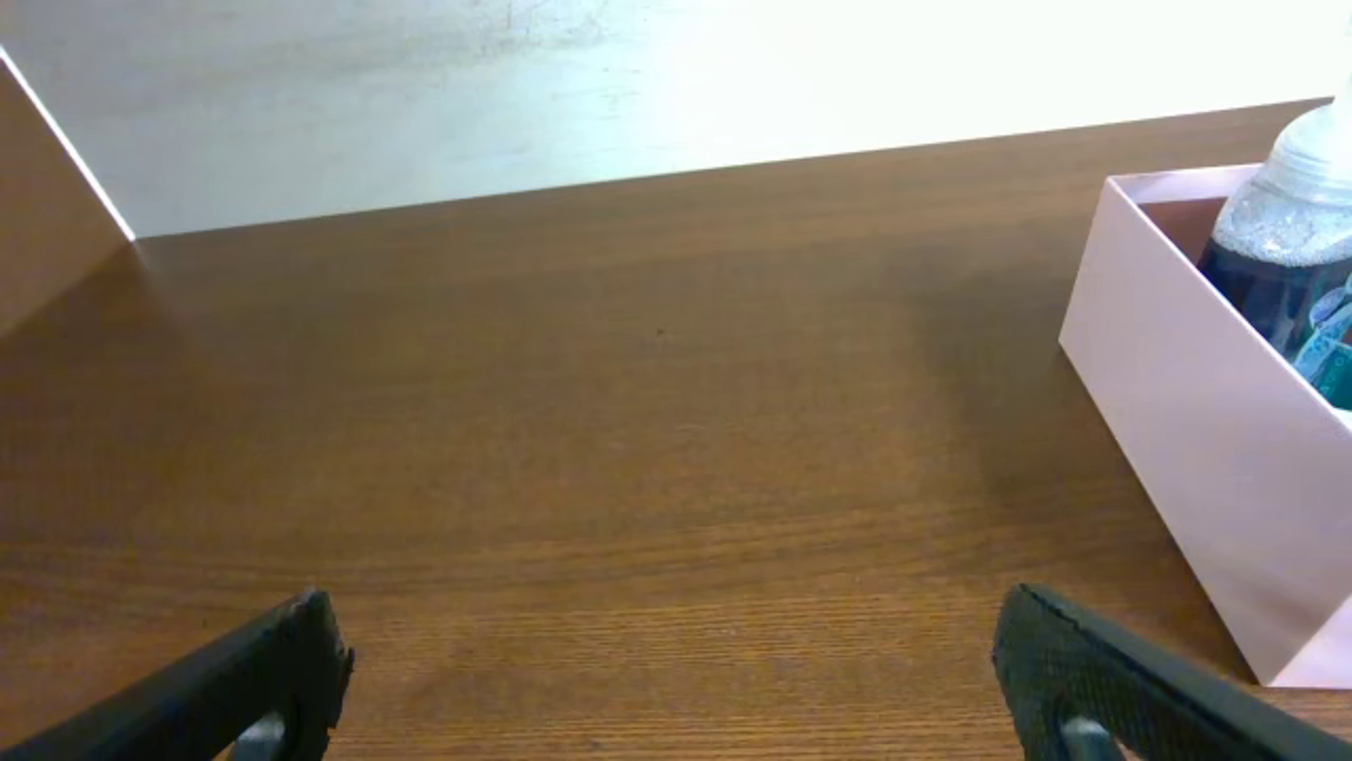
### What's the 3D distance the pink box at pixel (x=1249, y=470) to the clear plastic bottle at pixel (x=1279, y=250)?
Around 8.6 cm, point to point.

